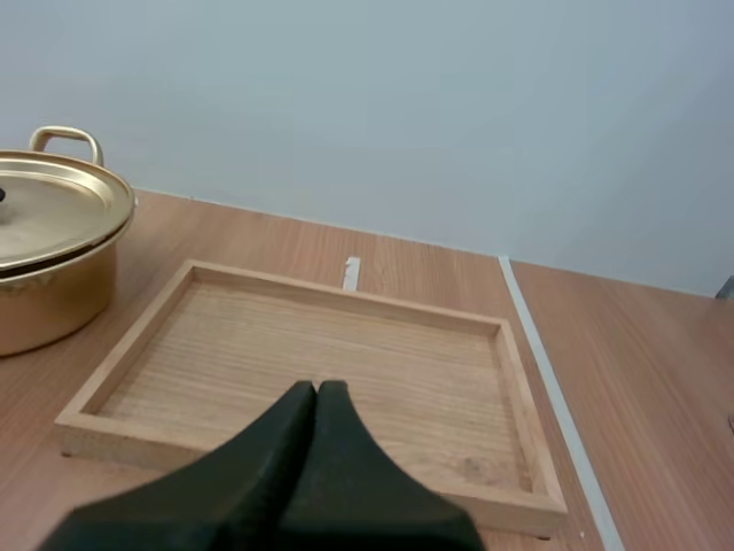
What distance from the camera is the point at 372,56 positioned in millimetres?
395

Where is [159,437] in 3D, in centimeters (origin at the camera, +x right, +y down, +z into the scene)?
(-10.4, 7.9, 21.9)

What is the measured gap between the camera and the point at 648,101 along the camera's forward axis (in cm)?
40.2

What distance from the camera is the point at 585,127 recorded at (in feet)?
1.373

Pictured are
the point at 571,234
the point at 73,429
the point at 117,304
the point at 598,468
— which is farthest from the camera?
the point at 571,234

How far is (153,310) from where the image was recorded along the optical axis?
292mm

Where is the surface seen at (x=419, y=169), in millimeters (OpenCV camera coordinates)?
(50, -112, 451)

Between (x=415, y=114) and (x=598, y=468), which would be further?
(x=415, y=114)

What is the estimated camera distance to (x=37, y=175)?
32.7cm

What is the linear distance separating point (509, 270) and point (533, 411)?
226 millimetres

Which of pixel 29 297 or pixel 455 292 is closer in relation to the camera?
pixel 29 297

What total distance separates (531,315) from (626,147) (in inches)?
7.41

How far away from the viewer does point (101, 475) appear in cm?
22.1

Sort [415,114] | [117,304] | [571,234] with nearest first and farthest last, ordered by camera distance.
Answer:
[117,304] → [415,114] → [571,234]

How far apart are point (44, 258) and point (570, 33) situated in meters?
0.422

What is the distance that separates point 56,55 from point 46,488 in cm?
39.2

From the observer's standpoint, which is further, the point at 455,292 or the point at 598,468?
the point at 455,292

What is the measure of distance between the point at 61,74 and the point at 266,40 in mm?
205

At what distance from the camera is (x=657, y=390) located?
1.167ft

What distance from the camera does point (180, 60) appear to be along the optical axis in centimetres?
40.6

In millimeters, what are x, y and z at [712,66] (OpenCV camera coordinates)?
(298, -186, 383)

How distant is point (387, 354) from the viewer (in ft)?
1.059

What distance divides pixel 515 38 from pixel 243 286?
1.021ft
